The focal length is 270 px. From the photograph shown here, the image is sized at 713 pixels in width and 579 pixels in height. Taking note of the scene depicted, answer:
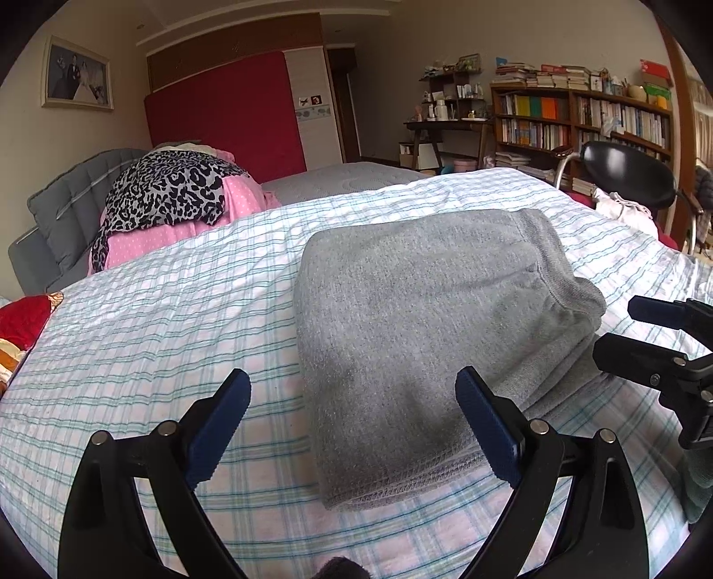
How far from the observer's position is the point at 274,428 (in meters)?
0.170

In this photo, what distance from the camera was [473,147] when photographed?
2.423m

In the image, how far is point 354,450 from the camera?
11.4 cm

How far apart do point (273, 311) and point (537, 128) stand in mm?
2403

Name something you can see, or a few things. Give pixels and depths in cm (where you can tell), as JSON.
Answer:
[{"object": "black chair", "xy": [624, 173]}, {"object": "plaid bed sheet", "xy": [156, 338], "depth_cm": 27.8}, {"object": "bookshelf", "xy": [579, 116]}, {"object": "grey headboard", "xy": [71, 196]}]

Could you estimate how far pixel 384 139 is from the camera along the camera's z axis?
13.000 ft

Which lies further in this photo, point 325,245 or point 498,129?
point 498,129

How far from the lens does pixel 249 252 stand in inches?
16.56

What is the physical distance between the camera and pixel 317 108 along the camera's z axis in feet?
10.061

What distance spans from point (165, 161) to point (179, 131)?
7.896 feet

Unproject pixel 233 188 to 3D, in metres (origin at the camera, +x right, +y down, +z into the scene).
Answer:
(-0.406, -0.358, 0.818)

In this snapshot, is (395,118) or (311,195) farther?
(395,118)

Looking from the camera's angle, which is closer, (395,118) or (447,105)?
(447,105)

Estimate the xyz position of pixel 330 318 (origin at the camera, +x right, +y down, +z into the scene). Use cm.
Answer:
(-1.5, 1.6, 18.3)

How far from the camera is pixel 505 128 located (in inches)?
72.04

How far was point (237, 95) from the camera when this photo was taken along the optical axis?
2.389m

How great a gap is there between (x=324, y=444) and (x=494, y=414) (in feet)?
0.276

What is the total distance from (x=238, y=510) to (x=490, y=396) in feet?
0.514
